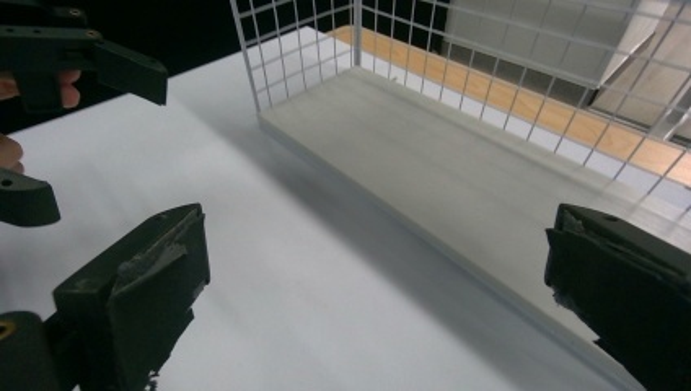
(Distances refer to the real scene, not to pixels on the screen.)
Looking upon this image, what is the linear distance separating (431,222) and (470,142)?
0.108 m

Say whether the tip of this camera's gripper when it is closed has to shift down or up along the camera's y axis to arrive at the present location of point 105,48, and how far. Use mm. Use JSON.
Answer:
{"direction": "up", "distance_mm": 90}

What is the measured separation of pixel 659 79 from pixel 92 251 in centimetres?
187.3

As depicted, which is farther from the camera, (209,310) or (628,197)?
(628,197)

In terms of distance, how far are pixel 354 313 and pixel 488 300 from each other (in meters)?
0.092

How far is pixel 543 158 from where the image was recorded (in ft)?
1.030

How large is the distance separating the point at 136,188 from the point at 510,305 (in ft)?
1.086

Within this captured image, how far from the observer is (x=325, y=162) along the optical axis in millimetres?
326

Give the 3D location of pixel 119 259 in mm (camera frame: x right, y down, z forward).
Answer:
(-41, 11, 64)

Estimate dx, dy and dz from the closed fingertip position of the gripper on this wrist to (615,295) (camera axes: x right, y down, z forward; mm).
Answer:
(45, 12, -42)

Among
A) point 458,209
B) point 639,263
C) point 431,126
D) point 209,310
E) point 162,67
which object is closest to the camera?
point 639,263

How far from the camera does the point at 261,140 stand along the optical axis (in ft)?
1.225

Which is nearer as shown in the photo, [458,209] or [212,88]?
[458,209]

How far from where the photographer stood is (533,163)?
0.310 meters

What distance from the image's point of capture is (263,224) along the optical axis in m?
0.296

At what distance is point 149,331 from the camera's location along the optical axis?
0.212ft

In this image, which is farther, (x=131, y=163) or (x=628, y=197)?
(x=131, y=163)

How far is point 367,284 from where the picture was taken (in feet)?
0.834

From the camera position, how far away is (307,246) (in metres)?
0.279

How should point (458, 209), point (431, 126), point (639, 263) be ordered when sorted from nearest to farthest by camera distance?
point (639, 263)
point (458, 209)
point (431, 126)

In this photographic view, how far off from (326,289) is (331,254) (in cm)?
2.9

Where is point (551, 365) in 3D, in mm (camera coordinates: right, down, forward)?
(124, 102, 210)

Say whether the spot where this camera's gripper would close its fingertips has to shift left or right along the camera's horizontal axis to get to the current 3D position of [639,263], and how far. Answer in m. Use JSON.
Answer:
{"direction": "right", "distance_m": 0.046}

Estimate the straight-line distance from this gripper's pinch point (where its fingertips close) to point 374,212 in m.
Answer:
0.189

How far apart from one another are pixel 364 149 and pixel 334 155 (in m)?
0.029

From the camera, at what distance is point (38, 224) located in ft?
0.424

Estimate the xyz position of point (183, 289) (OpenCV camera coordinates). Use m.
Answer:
(-0.034, 0.020, 0.075)
